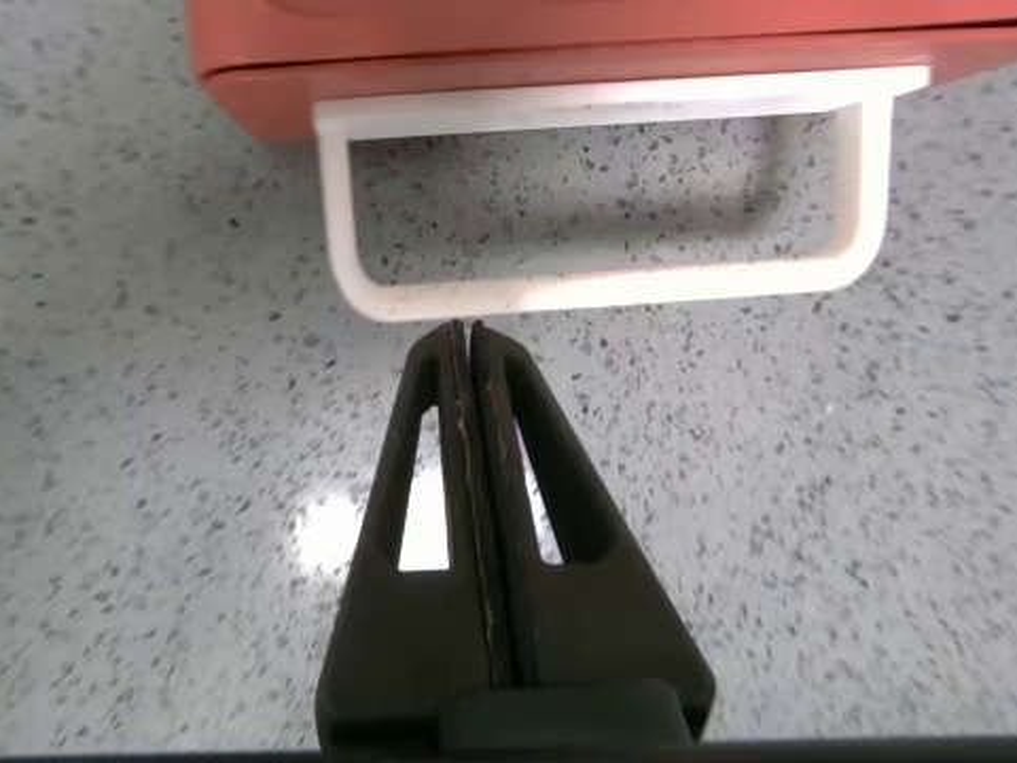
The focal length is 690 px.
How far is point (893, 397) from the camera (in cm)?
23.7
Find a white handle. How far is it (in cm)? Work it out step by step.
Location: (852, 92)
Edges: (324, 213), (887, 178)
Size in the image = √((887 − 324)² + (213 − 178)²) = 564 px
Actual size ≈ 14.7 cm
Depth = focal length × actual size / size in the image = 690 × 14.7 / 564 = 18.0 cm
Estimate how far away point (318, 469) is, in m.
0.227
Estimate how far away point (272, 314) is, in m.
0.218
